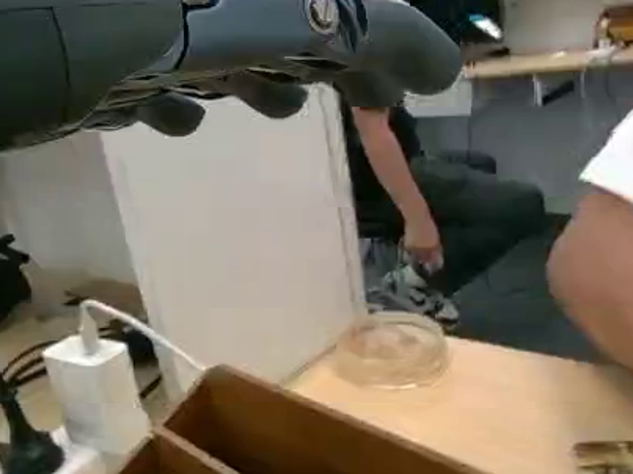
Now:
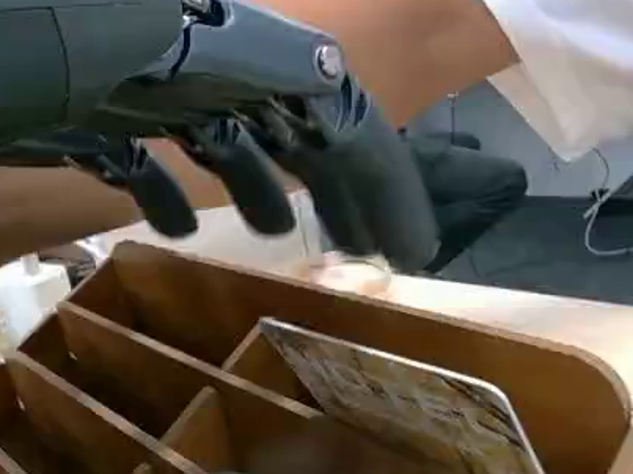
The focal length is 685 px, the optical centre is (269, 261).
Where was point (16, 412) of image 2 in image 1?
out of view
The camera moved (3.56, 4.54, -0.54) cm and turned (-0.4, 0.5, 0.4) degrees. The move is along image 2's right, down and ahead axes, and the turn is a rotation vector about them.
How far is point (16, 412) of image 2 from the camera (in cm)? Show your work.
Match in image 1: out of view, so can't triangulate
Estimated depth ≈ 25.9 cm
